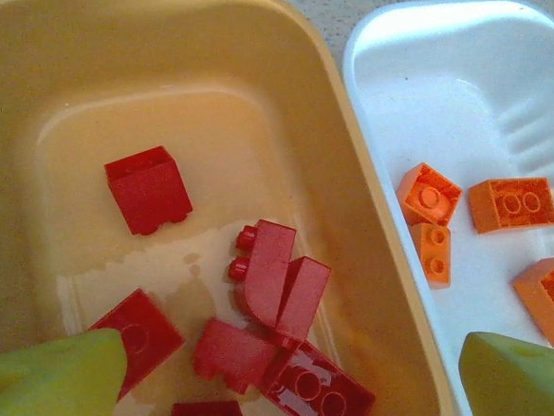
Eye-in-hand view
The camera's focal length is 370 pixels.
Relative to the camera, the white tray at pixel (391, 44) sits at a depth of 8.1 inches.
The segment joining the white tray at pixel (391, 44) and the orange tray at pixel (372, 234) has a length of 4.5 inches.
Along the camera's viewing axis, the orange tray at pixel (372, 234) is 6.4 inches out.
From the viewpoint of this photo, the point at (221, 225) is 8.0 inches away.
Measured from the camera, the closer of the point at (517, 27) and the point at (75, 212) is the point at (75, 212).
Measured from the camera, the point at (26, 409) is 2.4 inches away.
